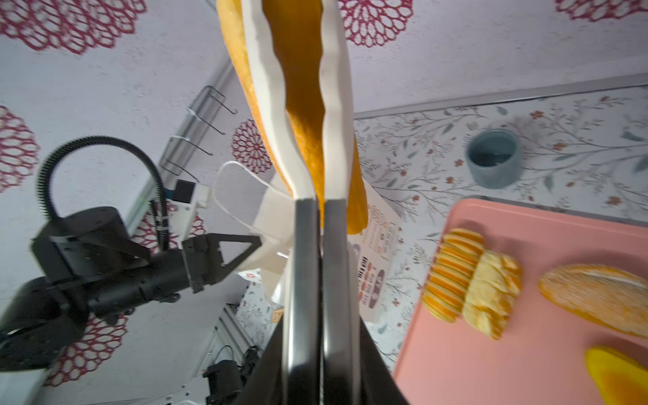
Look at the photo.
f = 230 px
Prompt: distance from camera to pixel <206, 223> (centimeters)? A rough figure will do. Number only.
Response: 71

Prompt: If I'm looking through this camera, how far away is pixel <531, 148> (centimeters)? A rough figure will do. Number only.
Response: 40

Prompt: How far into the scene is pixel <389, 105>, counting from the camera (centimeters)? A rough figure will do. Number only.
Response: 70

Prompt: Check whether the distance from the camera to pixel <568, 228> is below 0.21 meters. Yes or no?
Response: No.

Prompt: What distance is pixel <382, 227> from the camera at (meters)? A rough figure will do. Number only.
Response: 0.43

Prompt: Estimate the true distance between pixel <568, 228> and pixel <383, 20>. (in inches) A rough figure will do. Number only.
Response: 19

